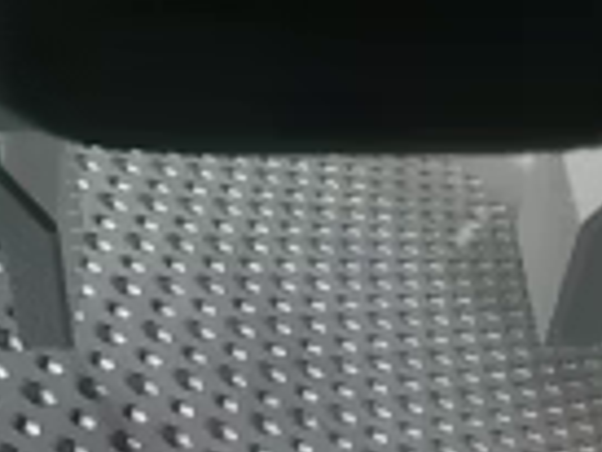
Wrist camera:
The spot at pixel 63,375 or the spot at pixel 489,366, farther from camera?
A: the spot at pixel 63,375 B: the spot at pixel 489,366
B
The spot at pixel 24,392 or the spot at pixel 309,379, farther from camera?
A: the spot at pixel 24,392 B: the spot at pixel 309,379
B
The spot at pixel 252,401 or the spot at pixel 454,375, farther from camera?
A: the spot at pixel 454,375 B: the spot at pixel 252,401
A
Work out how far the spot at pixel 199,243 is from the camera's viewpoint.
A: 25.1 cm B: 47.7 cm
B
